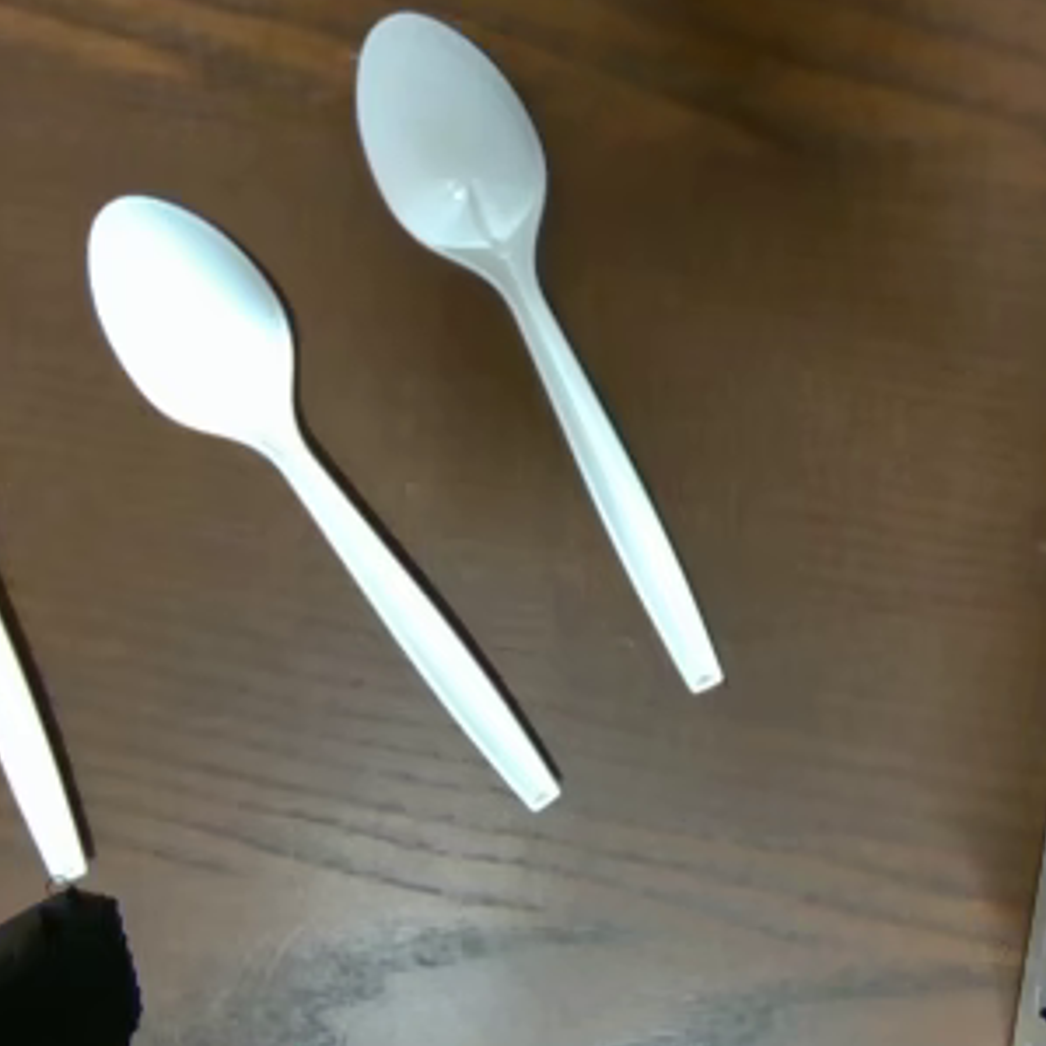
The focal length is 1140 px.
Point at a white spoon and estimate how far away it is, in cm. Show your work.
Location: (190, 306)
Edges: (113, 201), (480, 751)
Apparent size = √((480 − 113)² + (751 − 201)²) = 661 px
True size ≈ 15.0 cm
Distance from the camera = focal length × true size ÷ apparent size = 1140 × 15.0 ÷ 661 = 25.9 cm
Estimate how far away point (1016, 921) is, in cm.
26.5
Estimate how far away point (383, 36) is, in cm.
25.6
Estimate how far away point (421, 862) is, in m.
0.26
